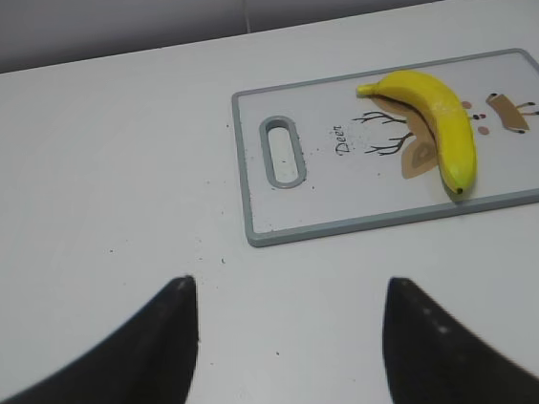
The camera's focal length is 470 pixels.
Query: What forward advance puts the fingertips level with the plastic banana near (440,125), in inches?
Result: 13.4 inches
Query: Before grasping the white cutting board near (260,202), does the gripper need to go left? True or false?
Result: true
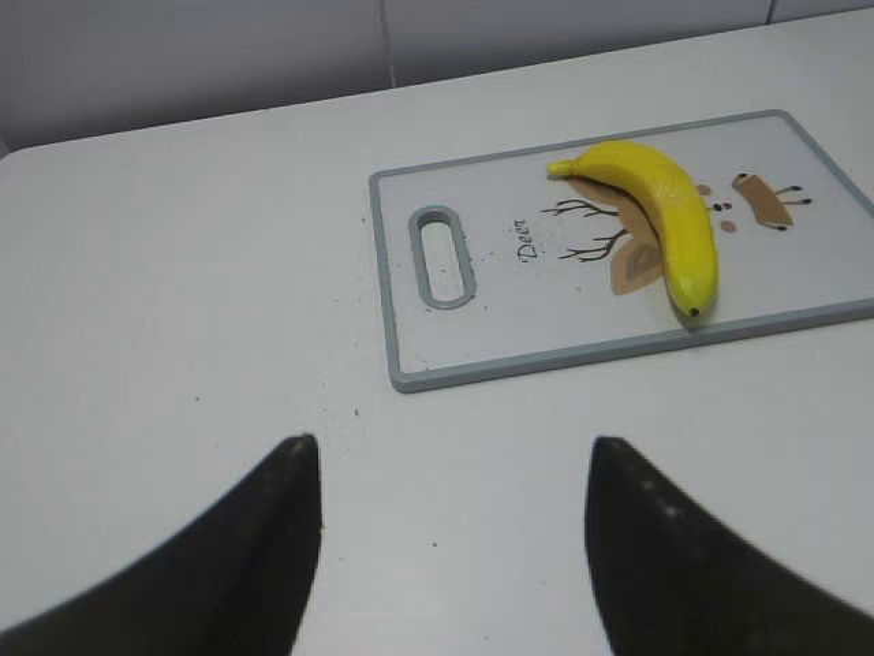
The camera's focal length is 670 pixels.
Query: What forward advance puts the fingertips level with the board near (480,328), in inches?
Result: 11.9 inches
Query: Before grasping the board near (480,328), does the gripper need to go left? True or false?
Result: false
